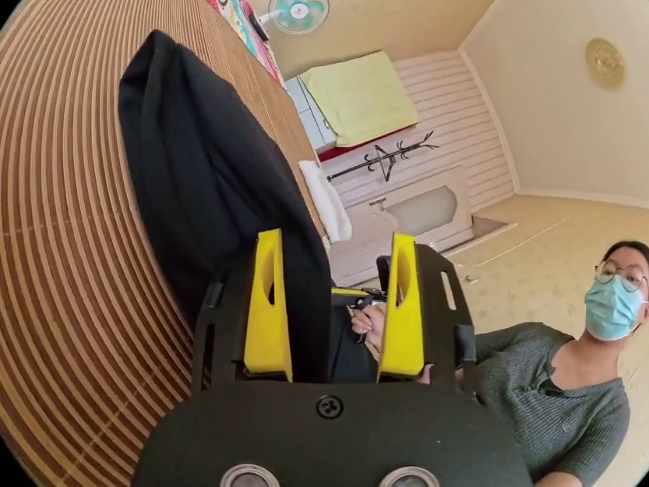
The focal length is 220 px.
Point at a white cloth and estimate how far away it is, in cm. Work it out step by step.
Pixel: (327, 201)
Opposite edges: (311, 161), (343, 240)
Apparent size = sqrt((343 - 311)^2 + (240 - 161)^2) = 85 px
True size: about 38.9 cm
Depth = focal length * true size / apparent size = 220 * 38.9 / 85 = 100.7 cm
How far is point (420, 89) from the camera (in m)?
2.666
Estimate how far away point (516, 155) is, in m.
2.656
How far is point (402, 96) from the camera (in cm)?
239.5
